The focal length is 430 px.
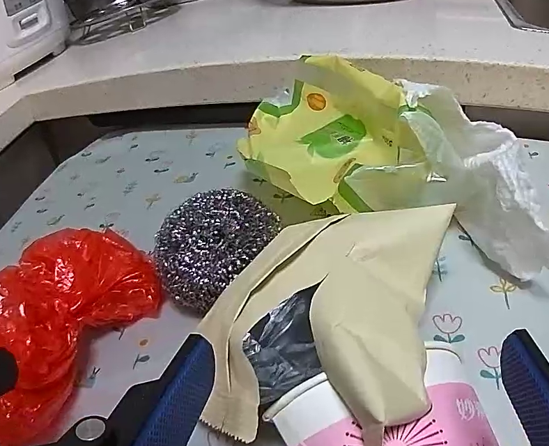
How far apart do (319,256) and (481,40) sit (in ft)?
0.952

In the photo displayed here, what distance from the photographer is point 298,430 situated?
136mm

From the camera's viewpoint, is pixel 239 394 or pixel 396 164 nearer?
pixel 239 394

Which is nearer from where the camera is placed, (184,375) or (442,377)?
(184,375)

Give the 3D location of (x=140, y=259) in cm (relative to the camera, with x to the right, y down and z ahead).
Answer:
(-8.2, 2.1, 25.2)

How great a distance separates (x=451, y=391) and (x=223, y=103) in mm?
337

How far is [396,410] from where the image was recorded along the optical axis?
12.3 centimetres

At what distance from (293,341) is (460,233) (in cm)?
15.3

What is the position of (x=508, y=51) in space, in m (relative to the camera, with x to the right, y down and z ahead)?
(0.194, -0.150, 0.309)

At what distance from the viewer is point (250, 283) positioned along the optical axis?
0.177 metres

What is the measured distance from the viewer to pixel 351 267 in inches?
6.56

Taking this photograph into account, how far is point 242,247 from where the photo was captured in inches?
9.14

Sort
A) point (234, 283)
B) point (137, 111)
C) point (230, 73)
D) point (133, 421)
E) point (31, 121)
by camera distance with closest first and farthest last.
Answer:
1. point (133, 421)
2. point (234, 283)
3. point (230, 73)
4. point (137, 111)
5. point (31, 121)

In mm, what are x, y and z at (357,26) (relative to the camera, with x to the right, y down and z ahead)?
(77, -199, 400)

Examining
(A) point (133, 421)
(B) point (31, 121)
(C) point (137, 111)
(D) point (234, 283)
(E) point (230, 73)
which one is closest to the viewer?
(A) point (133, 421)

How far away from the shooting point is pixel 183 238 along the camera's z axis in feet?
0.801

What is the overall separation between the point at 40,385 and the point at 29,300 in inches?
1.71

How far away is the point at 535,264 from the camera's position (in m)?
0.193

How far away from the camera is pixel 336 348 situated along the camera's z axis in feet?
0.451

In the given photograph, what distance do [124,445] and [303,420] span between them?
76mm

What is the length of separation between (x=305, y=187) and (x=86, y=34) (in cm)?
58.1

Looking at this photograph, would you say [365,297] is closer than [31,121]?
Yes

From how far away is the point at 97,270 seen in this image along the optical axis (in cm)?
23.4
